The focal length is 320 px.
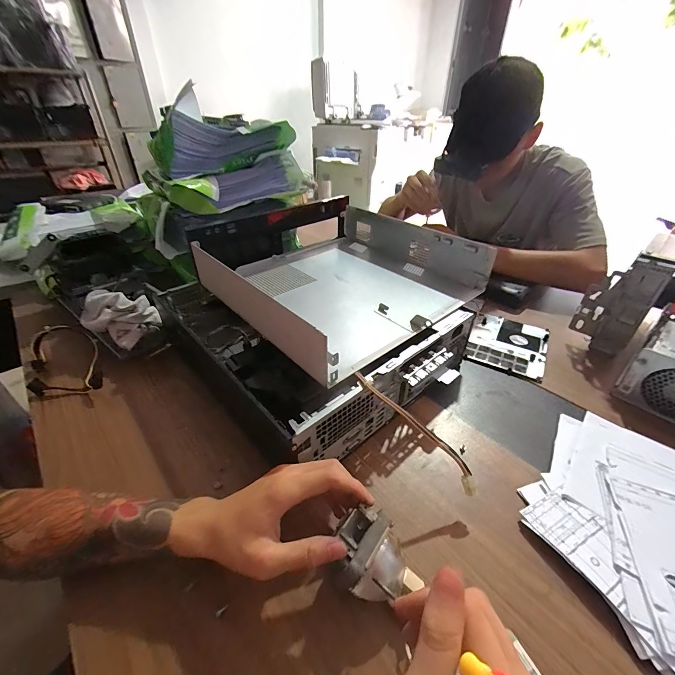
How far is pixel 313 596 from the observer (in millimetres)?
277

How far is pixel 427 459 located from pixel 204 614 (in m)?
0.263

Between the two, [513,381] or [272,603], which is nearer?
[272,603]

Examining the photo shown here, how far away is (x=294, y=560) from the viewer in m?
0.241

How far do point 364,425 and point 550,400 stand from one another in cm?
29.0

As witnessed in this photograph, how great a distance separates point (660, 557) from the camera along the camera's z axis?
289mm

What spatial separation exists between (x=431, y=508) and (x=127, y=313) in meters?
0.525

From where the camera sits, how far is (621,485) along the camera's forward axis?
0.342m

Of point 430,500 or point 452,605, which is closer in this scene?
point 452,605

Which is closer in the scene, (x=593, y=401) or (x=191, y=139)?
(x=593, y=401)

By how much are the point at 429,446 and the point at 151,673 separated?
32.2cm

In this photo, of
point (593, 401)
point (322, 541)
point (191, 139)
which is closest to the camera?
point (322, 541)

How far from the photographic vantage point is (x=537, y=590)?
0.282 m

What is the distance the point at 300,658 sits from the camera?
24.7cm

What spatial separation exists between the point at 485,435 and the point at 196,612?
35.8 cm

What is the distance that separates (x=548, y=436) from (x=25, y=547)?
1.818ft

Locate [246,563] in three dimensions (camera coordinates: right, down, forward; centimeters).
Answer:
(-6.8, 16.9, 24.1)

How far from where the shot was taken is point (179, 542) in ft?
0.866

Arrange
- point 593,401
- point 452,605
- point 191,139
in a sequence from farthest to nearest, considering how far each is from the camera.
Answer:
point 191,139 > point 593,401 > point 452,605

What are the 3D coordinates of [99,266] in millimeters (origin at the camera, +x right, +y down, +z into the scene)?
(-483, -144, 654)

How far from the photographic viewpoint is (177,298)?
562mm

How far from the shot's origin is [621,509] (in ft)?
1.056

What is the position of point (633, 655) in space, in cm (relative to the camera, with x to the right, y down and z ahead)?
(22.6, 24.2, 24.4)
